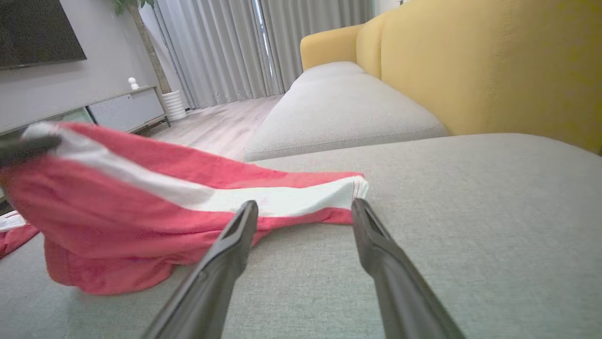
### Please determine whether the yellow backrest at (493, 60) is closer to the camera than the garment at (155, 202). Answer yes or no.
No.

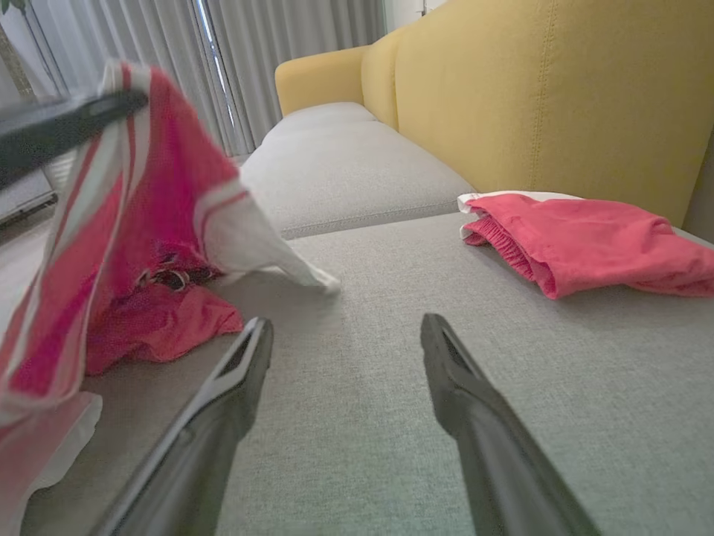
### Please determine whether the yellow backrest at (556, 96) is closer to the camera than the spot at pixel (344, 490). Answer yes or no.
No.

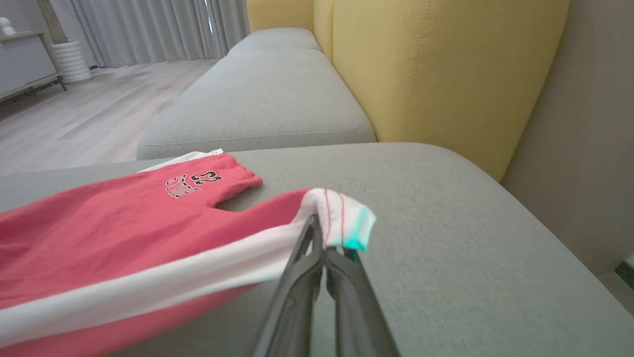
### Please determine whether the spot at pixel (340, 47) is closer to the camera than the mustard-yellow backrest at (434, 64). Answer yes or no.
No.

